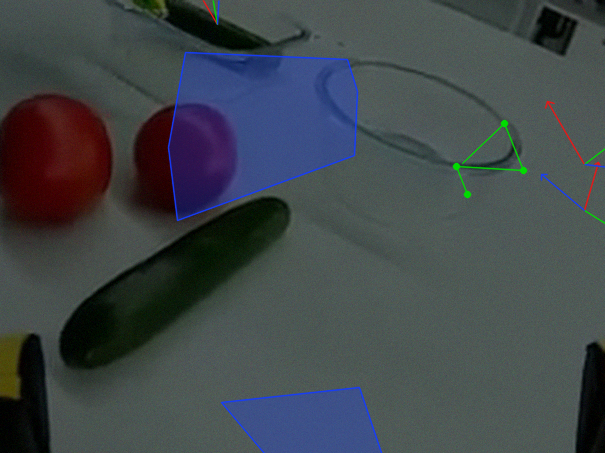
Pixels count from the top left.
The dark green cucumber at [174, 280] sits 22.1 cm from the camera.
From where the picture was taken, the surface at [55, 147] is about 22.7 cm away.
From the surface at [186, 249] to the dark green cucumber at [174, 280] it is 2.1 cm.
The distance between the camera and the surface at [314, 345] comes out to 24.6 cm.
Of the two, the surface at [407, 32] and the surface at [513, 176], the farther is the surface at [407, 32].
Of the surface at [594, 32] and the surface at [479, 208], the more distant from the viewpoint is the surface at [594, 32].
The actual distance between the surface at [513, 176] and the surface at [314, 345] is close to 29.3 cm.
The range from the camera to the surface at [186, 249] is 23.6 cm.
